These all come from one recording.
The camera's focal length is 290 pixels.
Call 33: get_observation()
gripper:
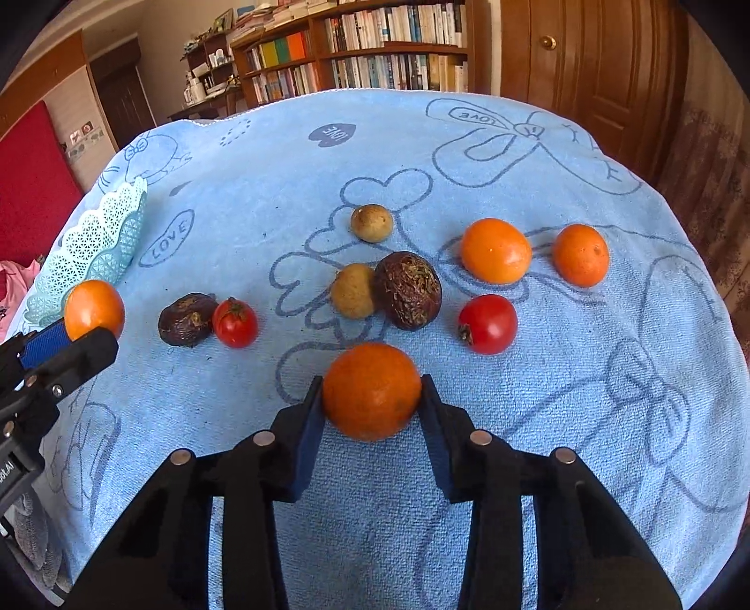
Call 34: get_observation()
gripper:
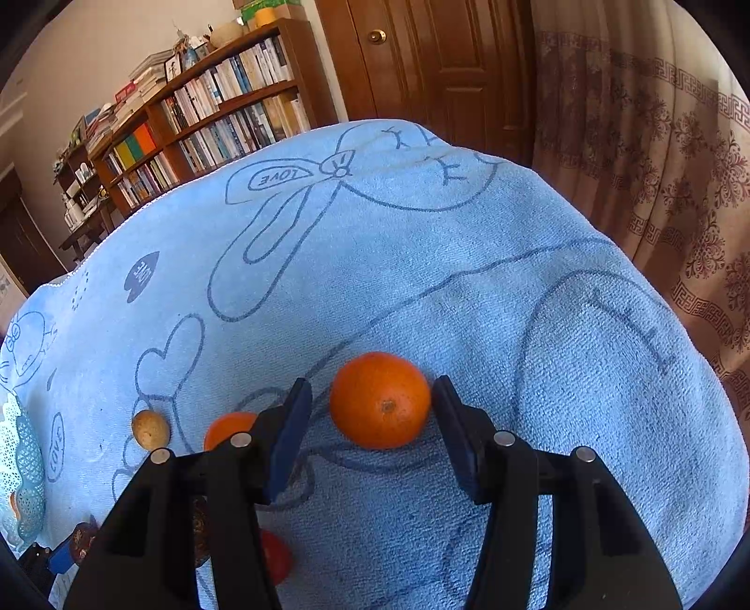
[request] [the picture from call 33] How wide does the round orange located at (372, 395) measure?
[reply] Around 3.7 cm across.
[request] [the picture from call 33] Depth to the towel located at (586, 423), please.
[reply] The towel located at (586, 423) sits about 10.1 cm away.
